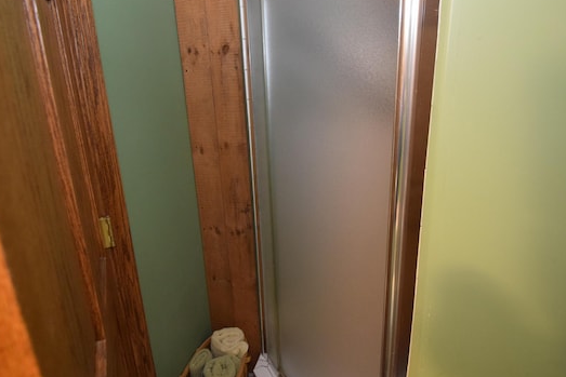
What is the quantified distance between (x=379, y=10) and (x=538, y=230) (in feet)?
1.81

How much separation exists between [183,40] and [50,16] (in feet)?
2.37

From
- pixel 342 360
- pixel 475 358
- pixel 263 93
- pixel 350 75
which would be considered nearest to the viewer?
pixel 475 358

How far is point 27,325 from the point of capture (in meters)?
0.23

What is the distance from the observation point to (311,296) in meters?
1.13

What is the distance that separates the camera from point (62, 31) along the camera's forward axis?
690 mm

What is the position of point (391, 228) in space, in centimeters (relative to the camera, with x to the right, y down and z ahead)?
(24, 9, 67)

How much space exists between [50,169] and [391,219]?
617 mm

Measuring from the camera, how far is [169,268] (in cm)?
124

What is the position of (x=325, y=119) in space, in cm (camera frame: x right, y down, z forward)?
(13, -21, 88)

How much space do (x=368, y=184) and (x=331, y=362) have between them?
0.71 m

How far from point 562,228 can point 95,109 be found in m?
1.17

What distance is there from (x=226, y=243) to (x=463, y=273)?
110cm

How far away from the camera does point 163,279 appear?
1206 mm

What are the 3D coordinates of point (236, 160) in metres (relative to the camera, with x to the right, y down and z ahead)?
(-0.21, -0.13, 1.35)

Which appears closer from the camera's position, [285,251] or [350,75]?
[350,75]

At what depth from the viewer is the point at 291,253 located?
1.22 metres

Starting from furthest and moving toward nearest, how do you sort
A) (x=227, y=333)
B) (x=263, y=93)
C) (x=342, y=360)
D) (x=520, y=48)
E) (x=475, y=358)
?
(x=227, y=333)
(x=263, y=93)
(x=342, y=360)
(x=475, y=358)
(x=520, y=48)

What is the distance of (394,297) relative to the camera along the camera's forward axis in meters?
0.69

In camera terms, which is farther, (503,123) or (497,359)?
(497,359)

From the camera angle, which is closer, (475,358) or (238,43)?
(475,358)

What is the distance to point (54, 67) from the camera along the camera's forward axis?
497 mm

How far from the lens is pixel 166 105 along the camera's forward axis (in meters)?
1.16
